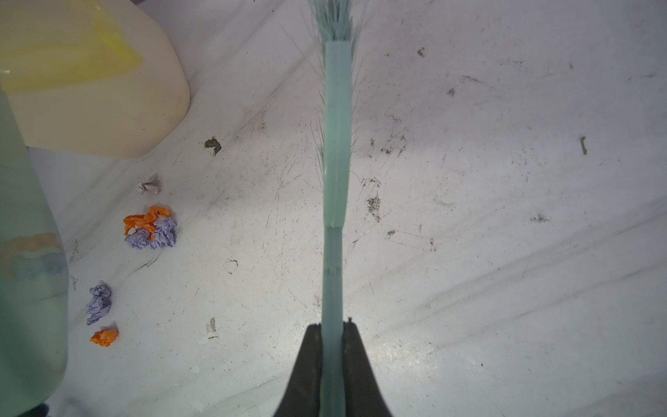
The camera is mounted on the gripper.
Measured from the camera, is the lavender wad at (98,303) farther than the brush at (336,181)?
Yes.
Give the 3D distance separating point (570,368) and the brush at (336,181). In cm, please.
28.5 centimeters.
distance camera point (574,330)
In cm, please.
21.0 centimeters.
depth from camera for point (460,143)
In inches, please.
9.7 inches.
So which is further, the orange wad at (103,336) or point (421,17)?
The orange wad at (103,336).
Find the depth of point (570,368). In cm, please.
20.9 centimeters.
